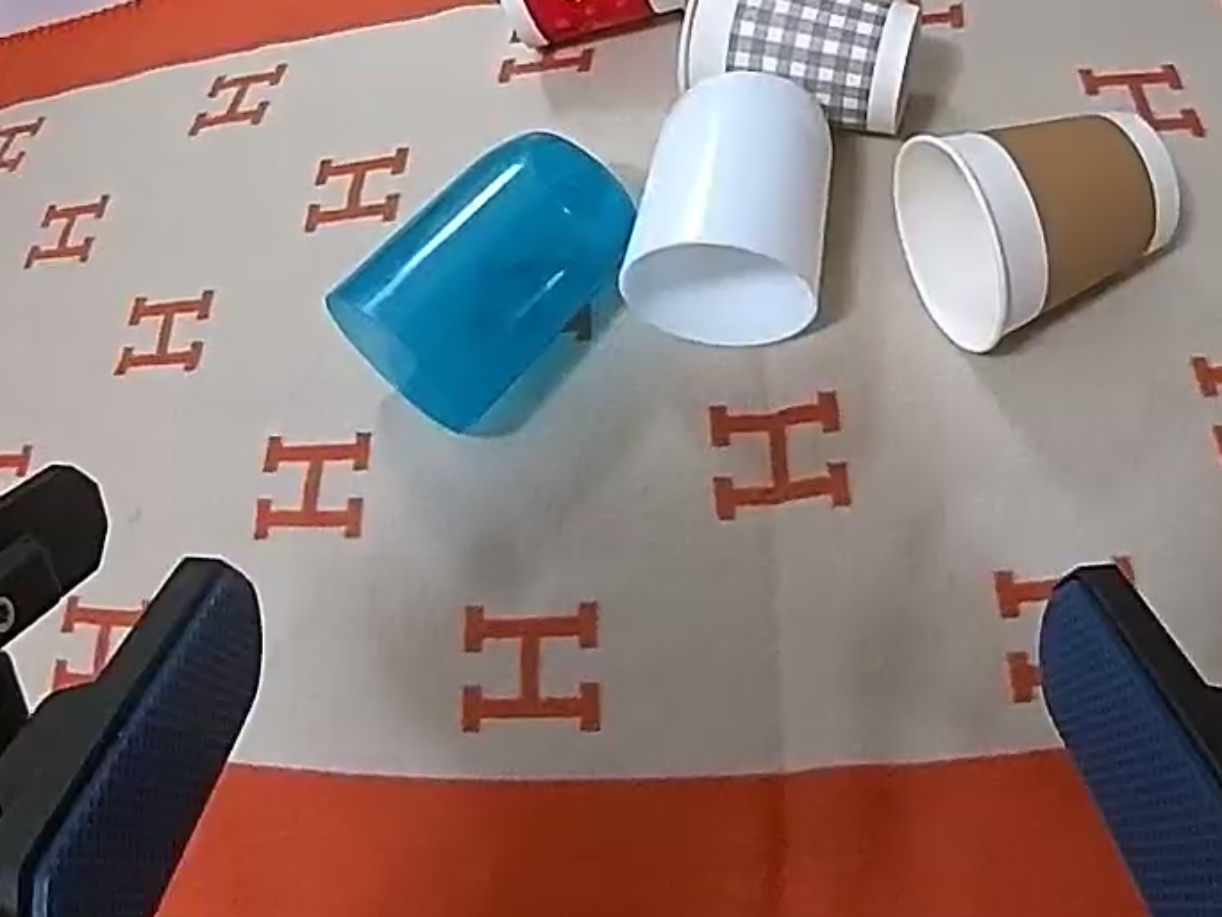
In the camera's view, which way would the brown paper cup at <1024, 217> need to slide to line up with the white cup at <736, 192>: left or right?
left
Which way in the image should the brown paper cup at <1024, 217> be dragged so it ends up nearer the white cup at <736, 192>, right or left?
left
